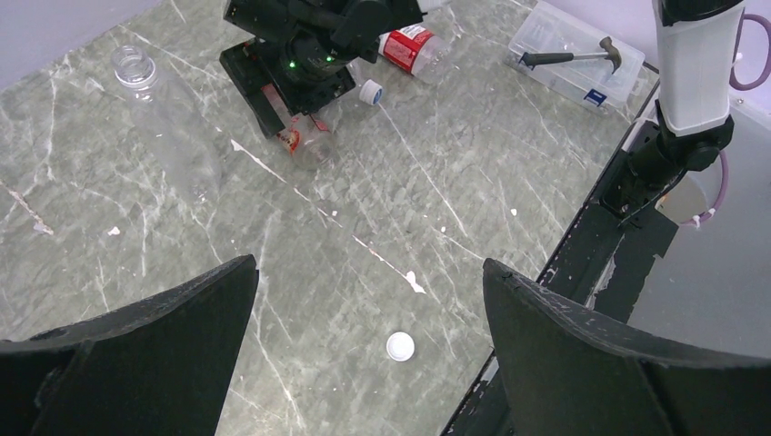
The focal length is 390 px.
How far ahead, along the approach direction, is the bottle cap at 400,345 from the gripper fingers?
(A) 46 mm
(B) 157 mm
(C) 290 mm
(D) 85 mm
D
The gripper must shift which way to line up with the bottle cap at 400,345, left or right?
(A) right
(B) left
A
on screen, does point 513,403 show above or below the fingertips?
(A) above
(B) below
B
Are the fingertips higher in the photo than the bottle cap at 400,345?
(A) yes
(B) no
A
